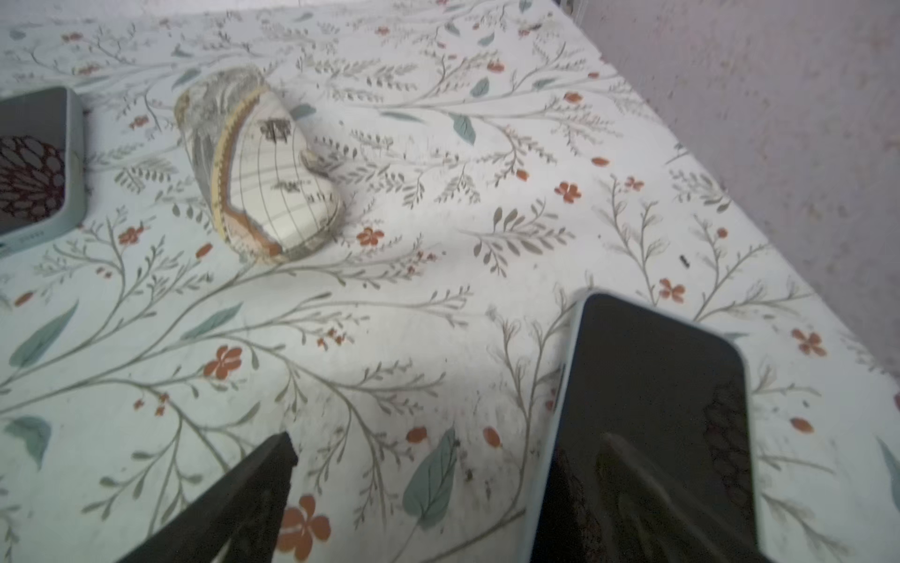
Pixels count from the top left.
The lateral correction needed for the phone near (x=654, y=380) is to the right.
For the fingertips to be even with the phone near (x=654, y=380), the arm must advance 1.6 in.
